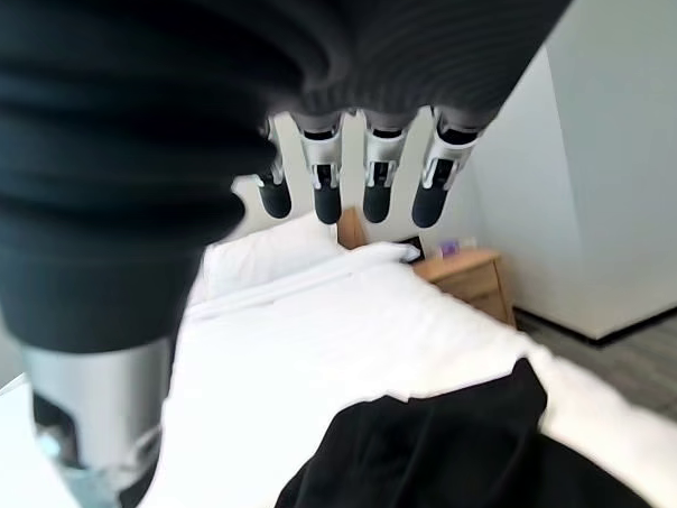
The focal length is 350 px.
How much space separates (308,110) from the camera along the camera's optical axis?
78mm

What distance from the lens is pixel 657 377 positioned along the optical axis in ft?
3.451

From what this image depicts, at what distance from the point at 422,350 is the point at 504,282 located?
1044mm

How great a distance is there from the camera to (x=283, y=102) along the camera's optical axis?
62 mm

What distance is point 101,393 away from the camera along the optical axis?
0.198ft

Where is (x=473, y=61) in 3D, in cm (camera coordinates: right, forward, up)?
(2.6, 7.0, 3.7)

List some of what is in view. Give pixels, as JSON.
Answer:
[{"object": "small wooden table", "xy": [474, 278]}]

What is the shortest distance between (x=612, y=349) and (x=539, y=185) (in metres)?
0.604

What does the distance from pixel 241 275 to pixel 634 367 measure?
1276 mm

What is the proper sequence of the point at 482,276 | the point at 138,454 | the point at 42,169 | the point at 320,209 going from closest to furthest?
the point at 42,169
the point at 138,454
the point at 320,209
the point at 482,276

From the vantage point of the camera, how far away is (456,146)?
0.133m

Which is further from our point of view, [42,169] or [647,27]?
[647,27]

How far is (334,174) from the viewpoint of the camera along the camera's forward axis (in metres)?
0.172

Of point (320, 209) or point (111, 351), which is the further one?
point (320, 209)

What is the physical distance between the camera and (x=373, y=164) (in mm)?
169

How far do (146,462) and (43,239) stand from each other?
2.07 inches

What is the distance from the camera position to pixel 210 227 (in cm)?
6.0

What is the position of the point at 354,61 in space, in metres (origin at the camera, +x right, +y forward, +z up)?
(0.003, 0.066, 0.034)
